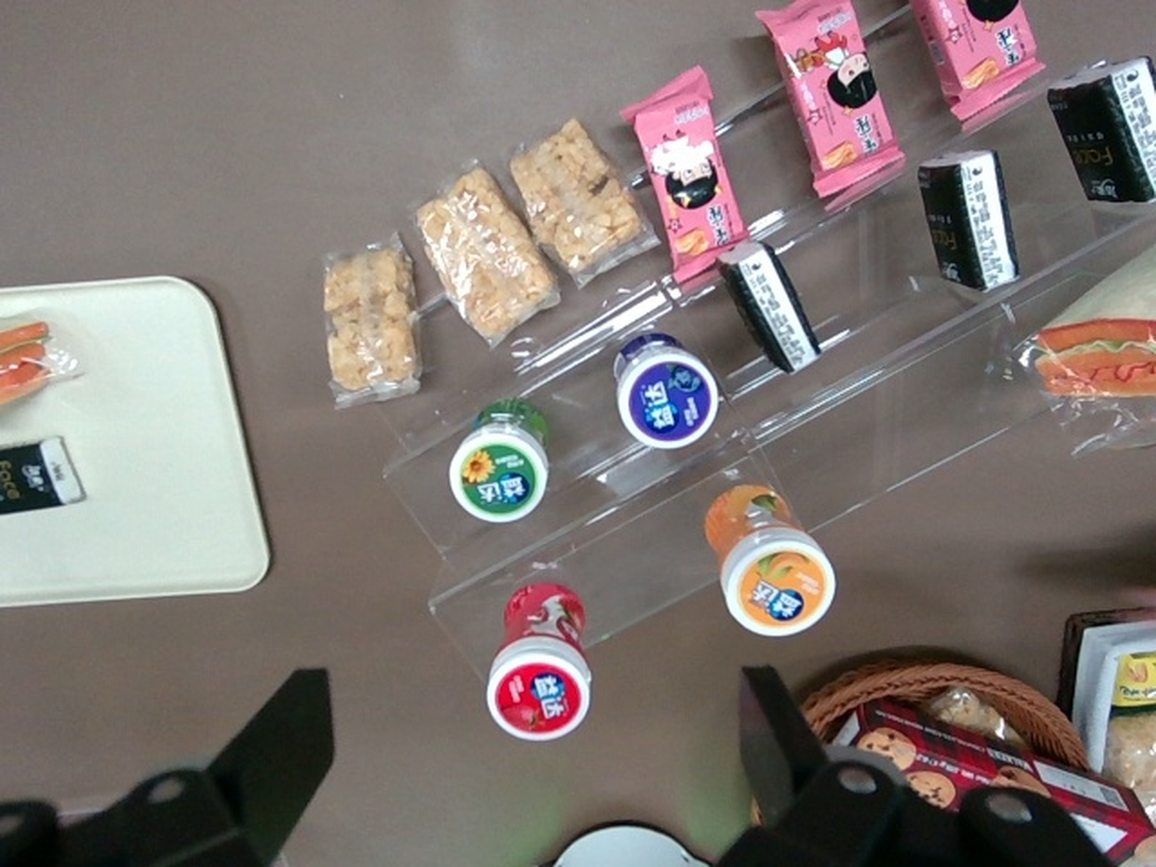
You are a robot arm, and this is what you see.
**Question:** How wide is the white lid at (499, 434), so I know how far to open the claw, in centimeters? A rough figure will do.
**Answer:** 5cm

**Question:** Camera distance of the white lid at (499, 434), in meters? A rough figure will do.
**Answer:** 0.39m

